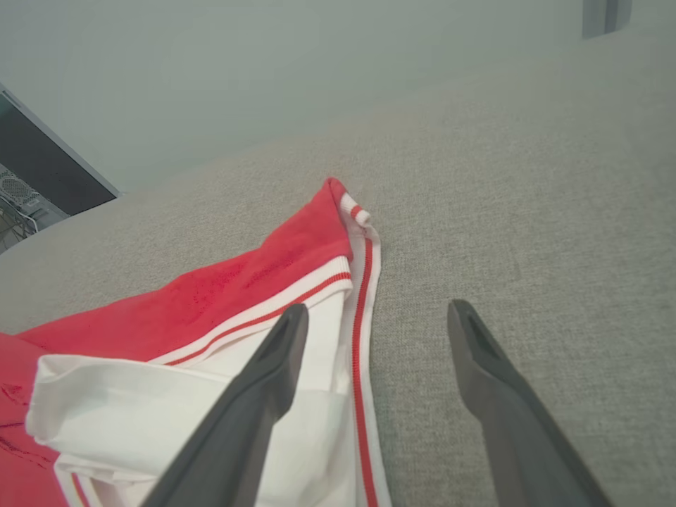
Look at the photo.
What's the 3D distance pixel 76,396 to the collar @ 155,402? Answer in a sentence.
In the real scene, pixel 76,396 and the collar @ 155,402 are separated by 32 mm, point to point.
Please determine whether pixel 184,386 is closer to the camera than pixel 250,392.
No
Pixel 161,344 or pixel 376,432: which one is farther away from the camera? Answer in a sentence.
Ranking pixel 161,344 and pixel 376,432 by depth, the farther comes out as pixel 161,344.
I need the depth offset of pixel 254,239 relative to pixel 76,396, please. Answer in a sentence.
Along the optical axis, pixel 254,239 is offset behind pixel 76,396 by 91 mm.
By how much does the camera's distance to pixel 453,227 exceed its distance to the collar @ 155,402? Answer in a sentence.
The depth of pixel 453,227 exceeds that of the collar @ 155,402 by 27 mm.
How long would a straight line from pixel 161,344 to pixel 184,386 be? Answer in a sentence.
distance from pixel 161,344 to pixel 184,386 is roughly 59 mm
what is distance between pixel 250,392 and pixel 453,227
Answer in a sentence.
The Euclidean distance from pixel 250,392 to pixel 453,227 measures 124 mm.
